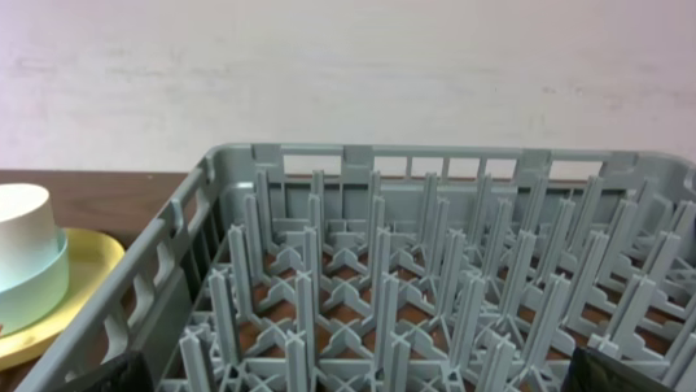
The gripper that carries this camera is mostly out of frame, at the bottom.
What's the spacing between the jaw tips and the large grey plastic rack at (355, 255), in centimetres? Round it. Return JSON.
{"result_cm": 32}
